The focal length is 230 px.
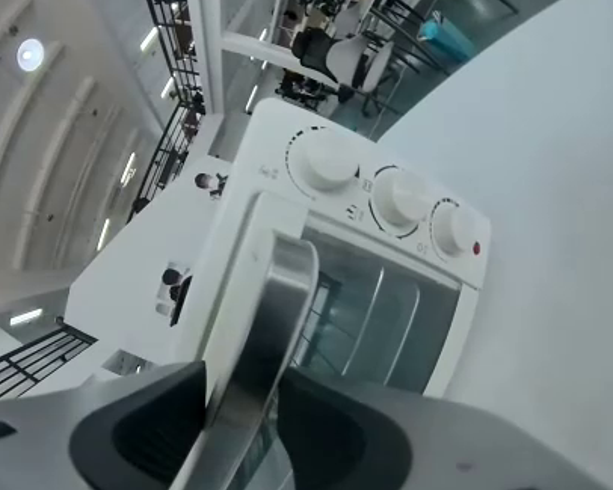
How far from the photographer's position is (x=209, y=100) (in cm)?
473.5

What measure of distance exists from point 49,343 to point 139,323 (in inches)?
78.83

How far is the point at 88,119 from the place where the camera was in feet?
13.11

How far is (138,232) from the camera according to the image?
3.27 metres

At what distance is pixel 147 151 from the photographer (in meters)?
7.26

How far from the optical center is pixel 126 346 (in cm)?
308.9

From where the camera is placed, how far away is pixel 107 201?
19.418ft

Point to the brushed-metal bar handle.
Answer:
(269, 300)

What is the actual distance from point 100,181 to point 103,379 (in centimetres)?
652.6

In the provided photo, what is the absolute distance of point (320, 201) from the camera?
0.16 m

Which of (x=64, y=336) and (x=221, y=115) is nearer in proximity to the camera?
(x=64, y=336)

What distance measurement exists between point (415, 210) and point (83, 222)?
872.4 centimetres

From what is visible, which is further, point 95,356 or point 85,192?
point 85,192

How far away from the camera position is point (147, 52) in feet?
15.53

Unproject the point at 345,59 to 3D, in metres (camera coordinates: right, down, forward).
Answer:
(0.432, -1.623, 1.772)

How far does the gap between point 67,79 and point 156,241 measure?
5078 millimetres

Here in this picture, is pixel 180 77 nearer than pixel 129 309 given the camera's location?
No

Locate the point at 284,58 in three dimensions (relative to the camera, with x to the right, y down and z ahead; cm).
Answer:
(-18.1, -313.9, 326.9)
